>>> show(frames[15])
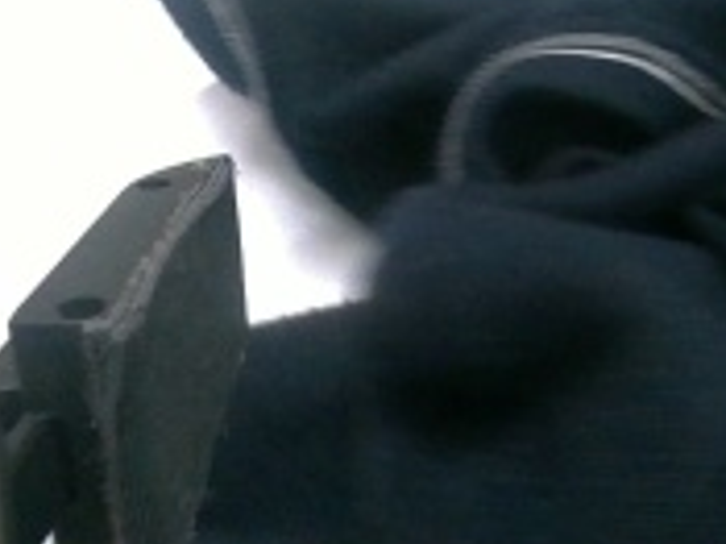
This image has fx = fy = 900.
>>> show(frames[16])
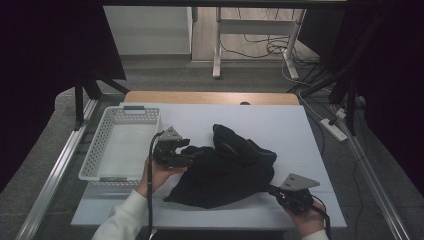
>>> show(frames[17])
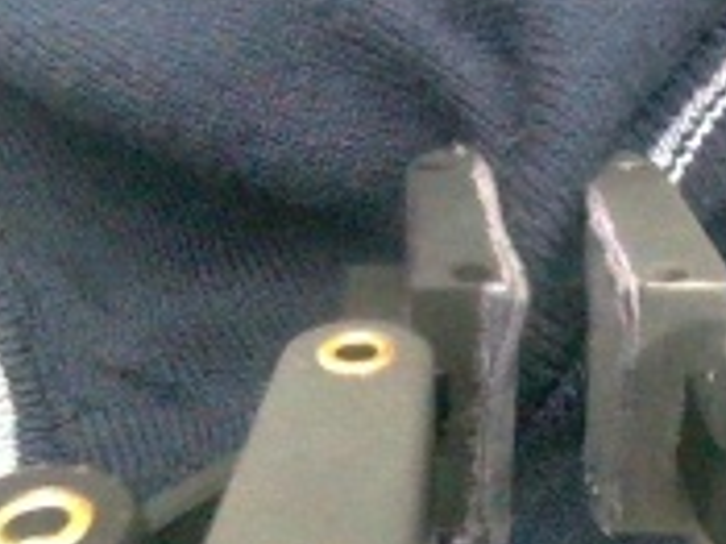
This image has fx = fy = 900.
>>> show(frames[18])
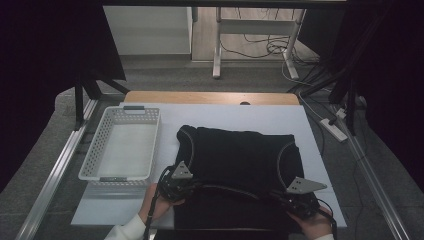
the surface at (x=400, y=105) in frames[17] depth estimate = 0.120 meters
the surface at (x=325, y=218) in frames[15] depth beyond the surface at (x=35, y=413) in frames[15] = 0.185 meters
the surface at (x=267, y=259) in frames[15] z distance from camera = 0.254 meters
